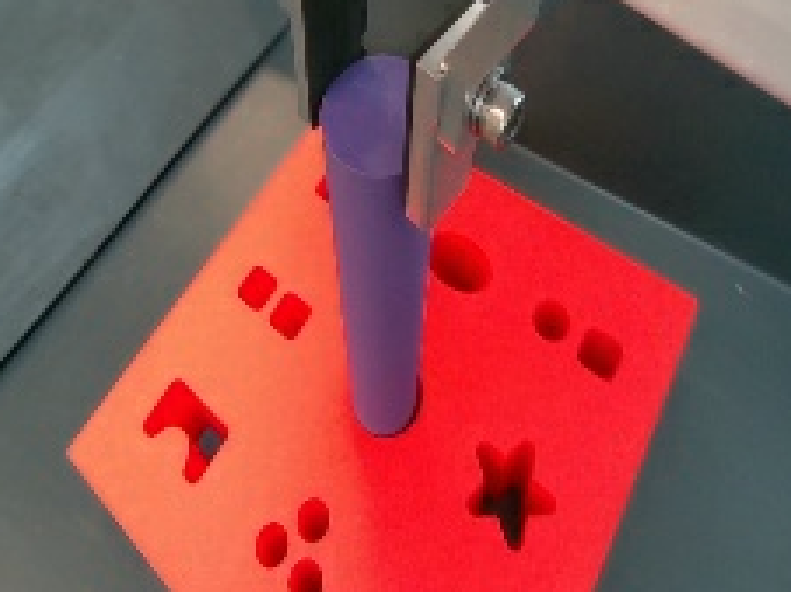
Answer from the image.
<question>Check the length of the long smooth purple rod. In centimeters, please.</question>
<answer>13.8 cm</answer>
<question>Before I do anything, I need to know how wide the long smooth purple rod is. In centimeters, please.</question>
<answer>2.8 cm</answer>
<question>How far away from the viewer does the long smooth purple rod sit, in centimeters?</question>
<answer>16.4 cm</answer>
